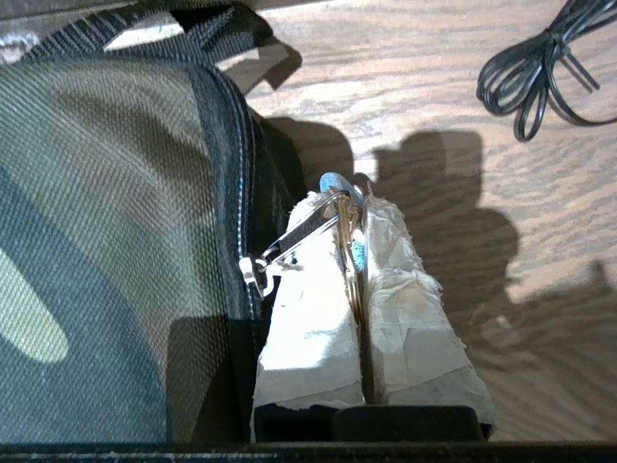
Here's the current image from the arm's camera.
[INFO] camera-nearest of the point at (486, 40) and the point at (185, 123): the point at (185, 123)
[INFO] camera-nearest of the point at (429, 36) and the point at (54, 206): the point at (54, 206)
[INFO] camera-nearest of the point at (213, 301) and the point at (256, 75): the point at (213, 301)
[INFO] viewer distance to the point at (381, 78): 10.5 inches
